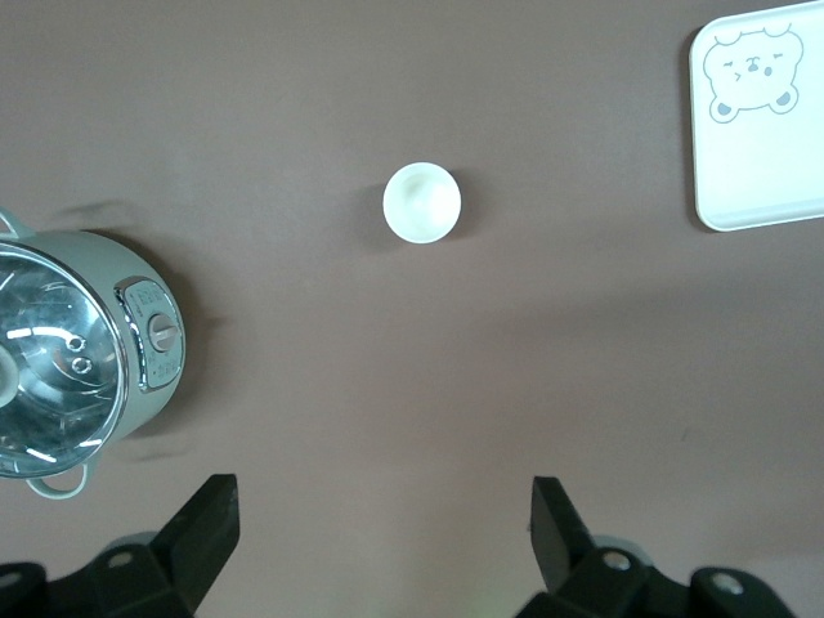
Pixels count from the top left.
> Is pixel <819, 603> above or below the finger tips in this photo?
below
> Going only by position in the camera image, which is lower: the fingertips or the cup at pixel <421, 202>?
the fingertips
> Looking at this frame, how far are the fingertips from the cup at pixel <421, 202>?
roughly 0.402 metres
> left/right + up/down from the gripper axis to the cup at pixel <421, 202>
0.015 metres right, 0.147 metres up
